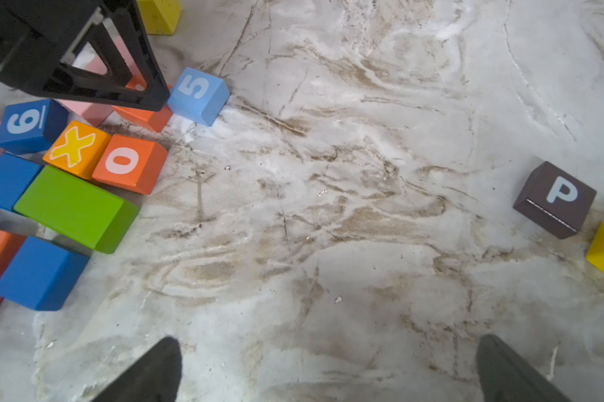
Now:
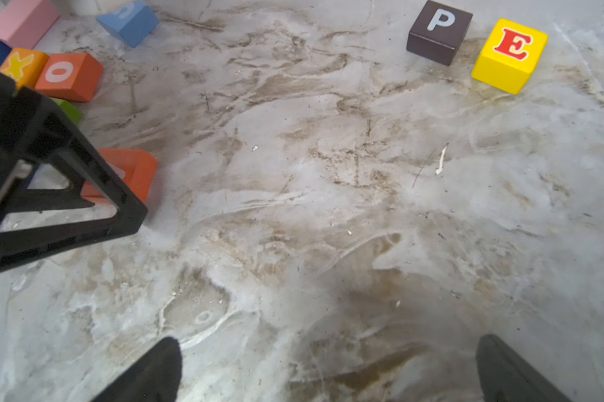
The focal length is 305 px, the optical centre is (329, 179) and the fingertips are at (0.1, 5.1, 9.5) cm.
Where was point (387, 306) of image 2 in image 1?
out of view
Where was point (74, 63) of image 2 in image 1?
[140, 152]
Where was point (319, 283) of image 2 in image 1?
out of view
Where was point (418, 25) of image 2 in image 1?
[535, 189]
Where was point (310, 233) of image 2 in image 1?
out of view
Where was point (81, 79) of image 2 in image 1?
[145, 173]
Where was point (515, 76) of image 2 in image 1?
out of view
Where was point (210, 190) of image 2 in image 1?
[284, 347]
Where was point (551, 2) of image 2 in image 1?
out of view
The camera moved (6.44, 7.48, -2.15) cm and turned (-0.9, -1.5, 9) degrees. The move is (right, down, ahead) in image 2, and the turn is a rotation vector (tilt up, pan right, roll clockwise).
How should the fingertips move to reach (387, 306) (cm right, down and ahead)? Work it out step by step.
In image 1: out of view, so can't triangulate
Depth by eye ≈ 14.9 cm
Right of the camera ≈ 2.8 cm
Down from the camera ≈ 5.8 cm
Offset = (right, down, depth) − fingertips = (2.8, 5.8, 14.9) − (0.1, 5.1, 9.5) = (2.7, 0.7, 5.4) cm
Would closing now pinch that exact spot? no
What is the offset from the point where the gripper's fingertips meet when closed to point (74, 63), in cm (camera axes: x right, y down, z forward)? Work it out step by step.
In image 1: (140, 152)
Lens distortion: small
With the camera's turn undone = (140, 152) rotated by (0.9, 1.5, -9) degrees = (148, 177)
Parallax in y = 177 − 63 = 114 px
Pixels from centre = 177 − 179 = -2 px
Depth = (focal length × move down − pixels from centre × move ahead) / parallax = (305 × 7.48 − (-2) × (-2.15)) / 114 = (2281.4 − 4.3) / 114 = 2277.1 / 114 = 20.0 cm
Right of the camera ≈ -16.8 cm
Down from the camera ≈ -7.1 cm
Offset = (right, down, depth) − fingertips = (-16.8, -7.1, 20.0) − (0.1, 5.1, 9.5) = (-16.9, -12.2, 10.5) cm
Would closing now pinch that exact spot? no
